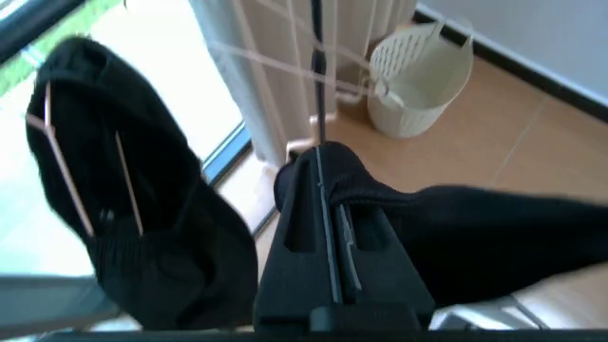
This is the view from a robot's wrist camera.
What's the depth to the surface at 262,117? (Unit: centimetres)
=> 109.6
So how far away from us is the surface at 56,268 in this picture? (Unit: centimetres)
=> 115.5
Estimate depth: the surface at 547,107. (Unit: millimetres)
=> 1478
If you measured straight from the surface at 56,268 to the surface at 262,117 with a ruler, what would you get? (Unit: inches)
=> 38.1
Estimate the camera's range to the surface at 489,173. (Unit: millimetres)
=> 1391
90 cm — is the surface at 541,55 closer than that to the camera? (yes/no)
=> no
